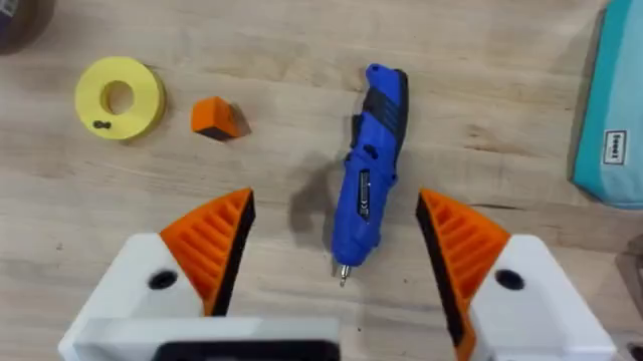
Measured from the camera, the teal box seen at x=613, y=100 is 36 centimeters away.
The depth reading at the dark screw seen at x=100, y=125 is 38 centimeters.
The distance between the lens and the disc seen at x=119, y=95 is 40 centimeters.
